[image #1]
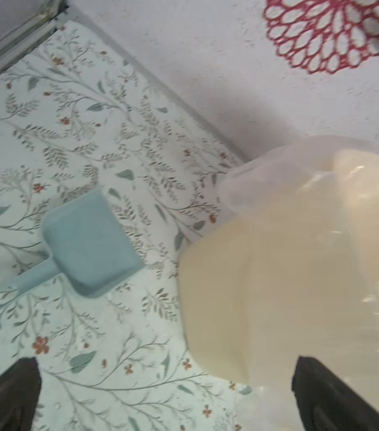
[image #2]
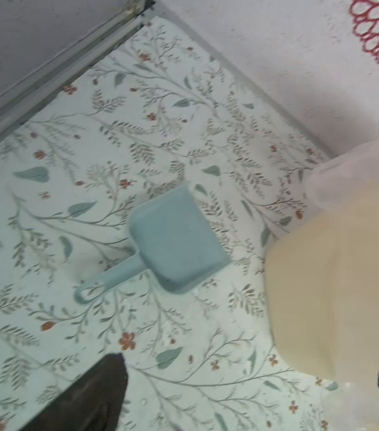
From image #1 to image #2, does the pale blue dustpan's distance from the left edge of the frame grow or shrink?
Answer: Grow
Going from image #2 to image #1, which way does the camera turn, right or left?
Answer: Right
